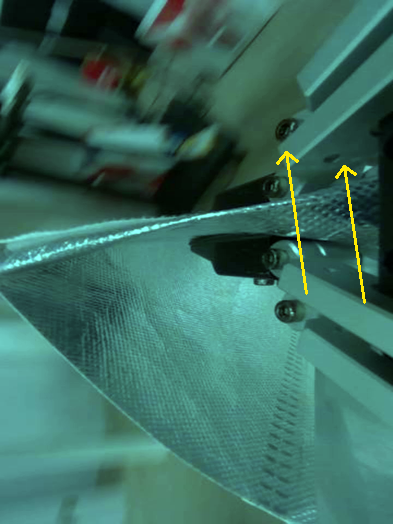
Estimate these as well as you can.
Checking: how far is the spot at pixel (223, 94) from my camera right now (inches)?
About 45.8 inches
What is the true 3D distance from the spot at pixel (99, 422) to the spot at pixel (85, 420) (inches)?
About 2.0 inches
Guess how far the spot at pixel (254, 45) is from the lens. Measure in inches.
About 42.7 inches
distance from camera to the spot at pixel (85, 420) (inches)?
About 49.2 inches
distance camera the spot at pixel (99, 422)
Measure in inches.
About 49.9 inches
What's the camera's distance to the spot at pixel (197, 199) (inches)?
About 41.3 inches
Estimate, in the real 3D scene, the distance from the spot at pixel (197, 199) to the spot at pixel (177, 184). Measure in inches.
About 4.6 inches
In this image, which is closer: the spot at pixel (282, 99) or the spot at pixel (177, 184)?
The spot at pixel (282, 99)
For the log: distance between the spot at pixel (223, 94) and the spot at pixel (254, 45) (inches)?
About 7.7 inches
